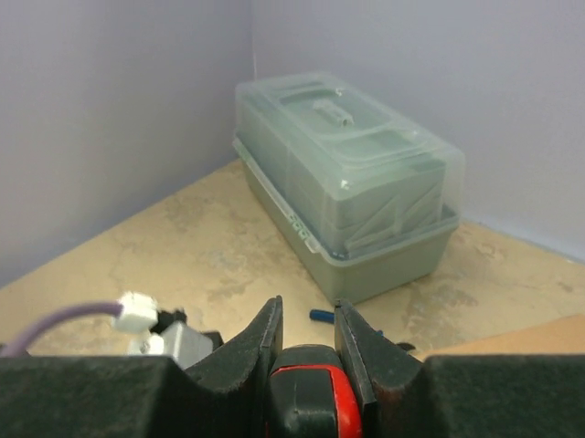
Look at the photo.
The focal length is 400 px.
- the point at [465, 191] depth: 0.730 metres
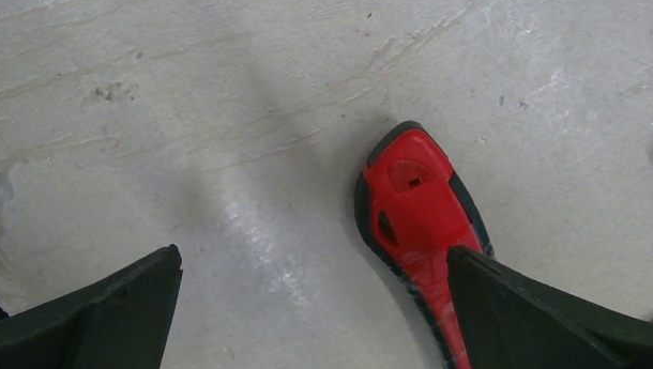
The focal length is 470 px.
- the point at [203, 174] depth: 0.172 metres
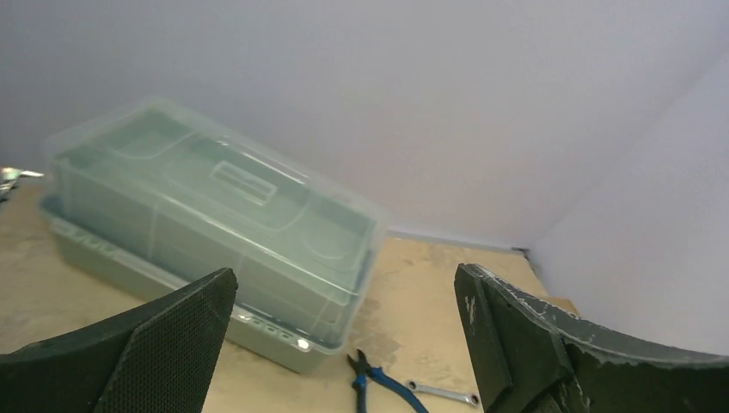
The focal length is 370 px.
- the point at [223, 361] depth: 0.511 metres
